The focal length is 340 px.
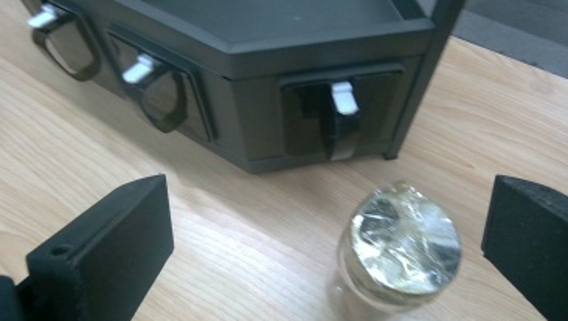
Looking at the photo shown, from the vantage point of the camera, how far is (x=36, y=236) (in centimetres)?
25.5

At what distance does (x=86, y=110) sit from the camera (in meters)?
0.326

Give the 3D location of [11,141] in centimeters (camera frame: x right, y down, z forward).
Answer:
(-24.1, -1.7, 30.8)

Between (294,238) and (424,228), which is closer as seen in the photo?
(424,228)

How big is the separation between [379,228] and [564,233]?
83 mm

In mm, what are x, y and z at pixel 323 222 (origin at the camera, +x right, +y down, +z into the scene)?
(30, 47, 255)

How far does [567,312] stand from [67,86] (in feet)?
1.333

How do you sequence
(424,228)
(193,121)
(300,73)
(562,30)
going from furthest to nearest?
(562,30), (193,121), (300,73), (424,228)

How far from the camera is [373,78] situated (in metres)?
0.197

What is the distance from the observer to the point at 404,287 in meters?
0.136

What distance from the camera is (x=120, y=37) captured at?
0.221m

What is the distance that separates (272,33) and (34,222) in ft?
0.746

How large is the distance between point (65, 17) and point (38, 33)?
0.023m

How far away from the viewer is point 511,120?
31.0 cm

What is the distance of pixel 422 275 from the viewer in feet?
0.452

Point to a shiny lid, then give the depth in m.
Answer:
[399, 253], 0.142 m

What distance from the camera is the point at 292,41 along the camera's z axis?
175 millimetres

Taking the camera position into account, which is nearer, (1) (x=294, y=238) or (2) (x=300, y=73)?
(2) (x=300, y=73)
